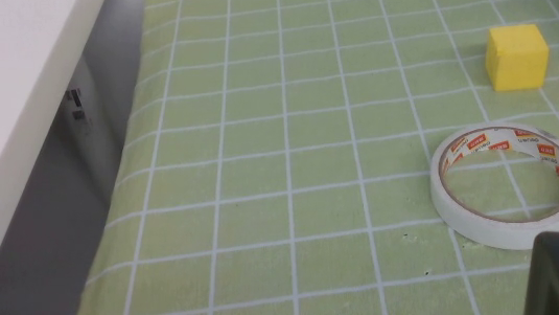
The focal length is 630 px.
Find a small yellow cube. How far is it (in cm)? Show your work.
Pixel: (516, 57)
Opposite edges: (517, 25), (517, 89)
Apparent size = 89 - 25 = 64 px
True size ≈ 5.1 cm
Depth = focal length · true size / apparent size = 630 · 5.1 / 64 = 50.2 cm
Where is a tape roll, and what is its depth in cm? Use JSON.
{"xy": [495, 232], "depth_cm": 38.6}
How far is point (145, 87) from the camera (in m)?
0.566
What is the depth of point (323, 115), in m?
0.510
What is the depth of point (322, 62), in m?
0.569
